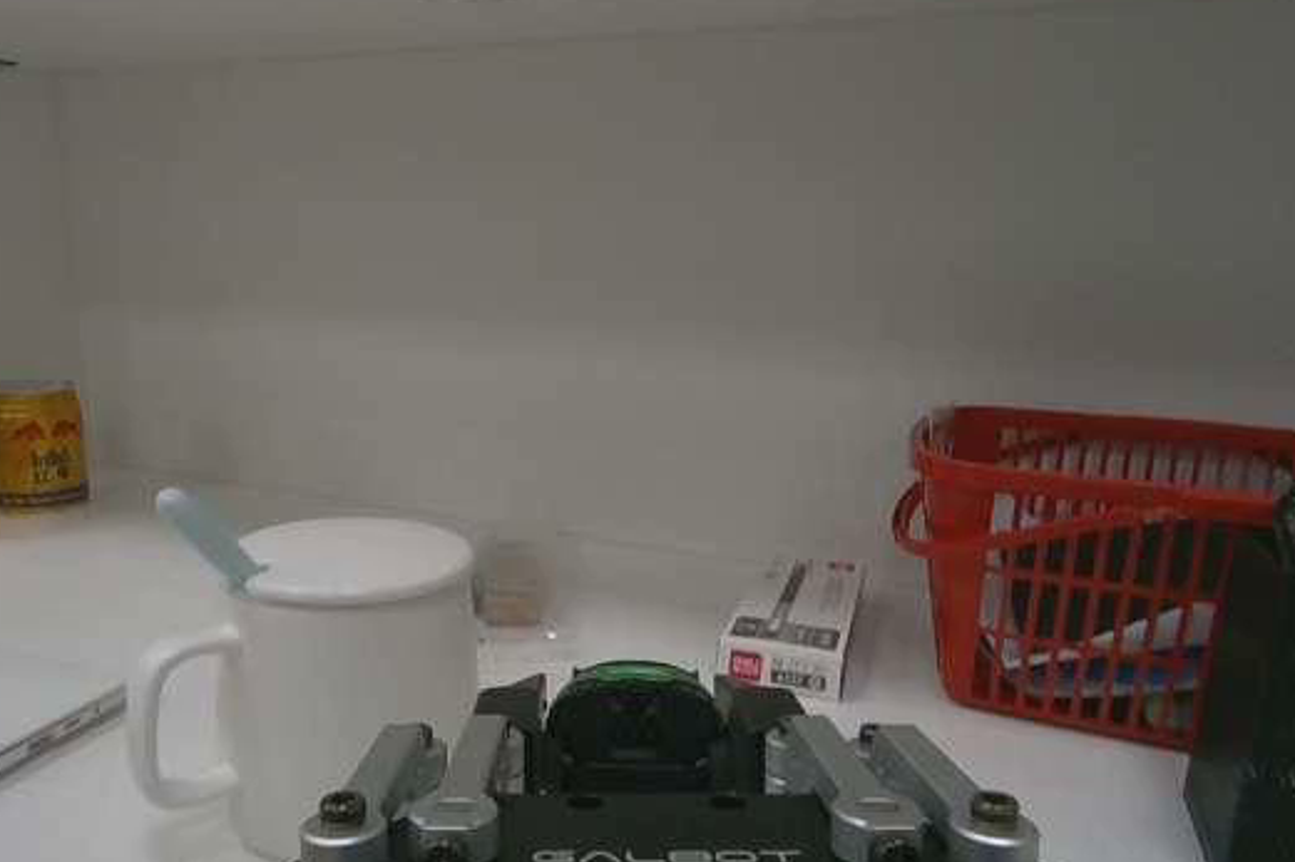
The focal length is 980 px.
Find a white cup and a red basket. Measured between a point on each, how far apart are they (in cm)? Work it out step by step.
White cup: at (344, 642), depth ≈ 30.1 cm
Red basket: at (1075, 547), depth ≈ 38.8 cm
Difference across the image ≈ 27.2 cm
Depth difference = 38.8 - 30.1 = 8.7 cm
Distance = √(difference across the image² + depth difference²) = √(27.2² + 8.7²) = 28.6 cm
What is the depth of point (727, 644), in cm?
45.8
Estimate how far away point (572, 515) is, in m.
0.69
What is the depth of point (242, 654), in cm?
30.7
